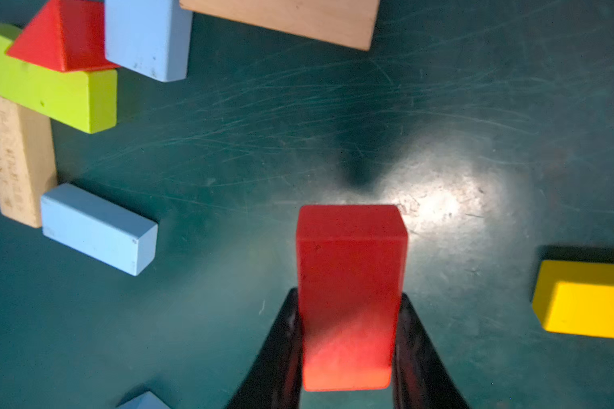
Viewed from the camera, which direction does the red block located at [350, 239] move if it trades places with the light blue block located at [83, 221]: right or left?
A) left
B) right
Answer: A)
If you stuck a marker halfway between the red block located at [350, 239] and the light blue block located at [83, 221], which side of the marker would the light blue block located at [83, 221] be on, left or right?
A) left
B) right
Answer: A)
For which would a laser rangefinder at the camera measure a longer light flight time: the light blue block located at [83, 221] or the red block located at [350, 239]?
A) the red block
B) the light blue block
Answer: B)
